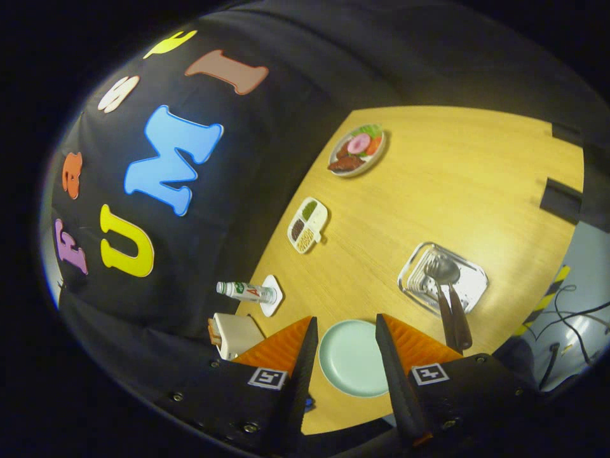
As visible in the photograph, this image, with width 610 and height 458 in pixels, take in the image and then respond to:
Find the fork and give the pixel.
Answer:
(447,307)

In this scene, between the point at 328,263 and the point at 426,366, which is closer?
the point at 426,366

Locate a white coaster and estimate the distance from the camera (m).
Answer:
[275, 305], 0.630 m

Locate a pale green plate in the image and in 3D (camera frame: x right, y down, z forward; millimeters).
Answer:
(350,356), at (77, 293, 336)

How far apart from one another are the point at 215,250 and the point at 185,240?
13.8 centimetres

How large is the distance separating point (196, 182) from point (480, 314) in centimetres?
86.3

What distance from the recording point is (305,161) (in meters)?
0.88

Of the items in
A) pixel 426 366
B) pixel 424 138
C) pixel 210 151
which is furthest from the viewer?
pixel 210 151

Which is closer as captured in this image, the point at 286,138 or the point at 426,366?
the point at 426,366

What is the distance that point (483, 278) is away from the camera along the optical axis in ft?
0.71

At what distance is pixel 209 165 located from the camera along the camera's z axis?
665mm

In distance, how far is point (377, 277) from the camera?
1.276ft

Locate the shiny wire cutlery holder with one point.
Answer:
(473, 279)

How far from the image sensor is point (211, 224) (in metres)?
0.74

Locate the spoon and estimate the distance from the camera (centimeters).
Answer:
(445, 270), 26.4 centimeters

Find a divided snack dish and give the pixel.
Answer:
(306, 225)

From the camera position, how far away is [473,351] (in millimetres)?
173

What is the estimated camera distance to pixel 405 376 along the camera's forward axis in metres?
0.06

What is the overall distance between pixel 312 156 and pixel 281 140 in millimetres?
174

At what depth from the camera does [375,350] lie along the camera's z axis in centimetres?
30.1

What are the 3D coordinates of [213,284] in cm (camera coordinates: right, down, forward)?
(-40.5, 26.3, 81.3)

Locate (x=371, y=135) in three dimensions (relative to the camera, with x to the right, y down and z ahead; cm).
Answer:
(21.7, -38.3, 64.3)

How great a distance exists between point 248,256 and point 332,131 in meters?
0.76
